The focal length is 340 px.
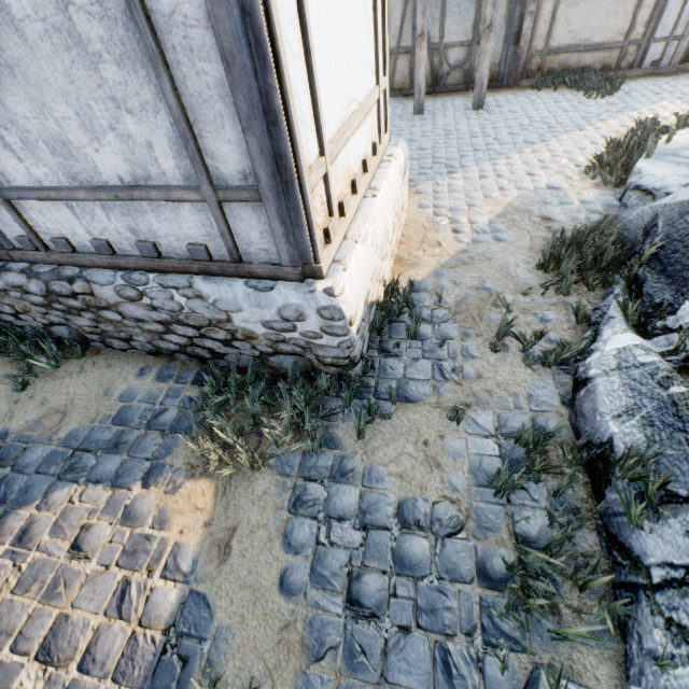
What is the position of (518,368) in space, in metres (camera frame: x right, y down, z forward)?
(1.54, 0.21, 3.06)

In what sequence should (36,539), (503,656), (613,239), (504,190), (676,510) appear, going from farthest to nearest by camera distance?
(504,190) → (613,239) → (36,539) → (676,510) → (503,656)

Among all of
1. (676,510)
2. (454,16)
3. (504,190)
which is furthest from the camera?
(454,16)

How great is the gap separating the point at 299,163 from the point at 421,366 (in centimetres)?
199

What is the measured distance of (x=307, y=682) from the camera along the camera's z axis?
1840mm

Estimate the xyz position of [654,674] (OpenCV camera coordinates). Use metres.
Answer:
(1.48, 1.58, 1.65)

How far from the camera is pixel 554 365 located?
9.93 feet

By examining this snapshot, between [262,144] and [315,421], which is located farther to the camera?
[315,421]

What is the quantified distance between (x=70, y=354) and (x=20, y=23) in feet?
9.99

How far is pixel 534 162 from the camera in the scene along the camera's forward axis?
592 cm

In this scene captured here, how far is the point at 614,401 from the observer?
2.47 m

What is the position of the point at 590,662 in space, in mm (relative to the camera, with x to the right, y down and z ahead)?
(1264, 1635, 1771)

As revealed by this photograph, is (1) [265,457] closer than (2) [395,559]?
No

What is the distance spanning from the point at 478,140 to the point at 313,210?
20.7 feet

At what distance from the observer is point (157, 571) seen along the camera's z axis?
228 centimetres

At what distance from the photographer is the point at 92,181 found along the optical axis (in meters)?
2.47

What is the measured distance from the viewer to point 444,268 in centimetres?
417

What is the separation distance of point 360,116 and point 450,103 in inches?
297

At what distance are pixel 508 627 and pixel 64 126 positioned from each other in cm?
402

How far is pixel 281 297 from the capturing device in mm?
2600

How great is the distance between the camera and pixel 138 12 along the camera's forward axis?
163cm

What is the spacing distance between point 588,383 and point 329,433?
6.69 ft
